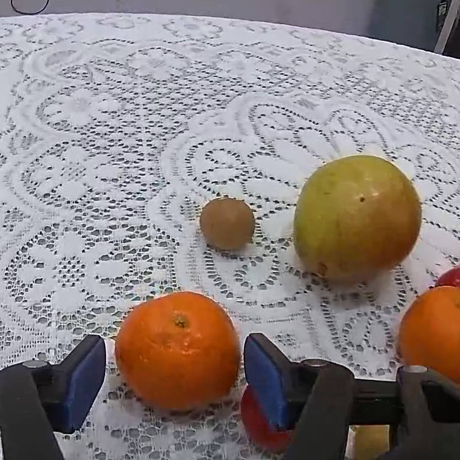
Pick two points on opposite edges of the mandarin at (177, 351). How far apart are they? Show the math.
Physical size ≈ 4.5 cm
Edges: (177, 292), (177, 411)
Size in pixels = 411 - 292 = 119 px
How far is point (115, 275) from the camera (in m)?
0.216
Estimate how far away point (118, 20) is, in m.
0.433
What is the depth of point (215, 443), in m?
0.165
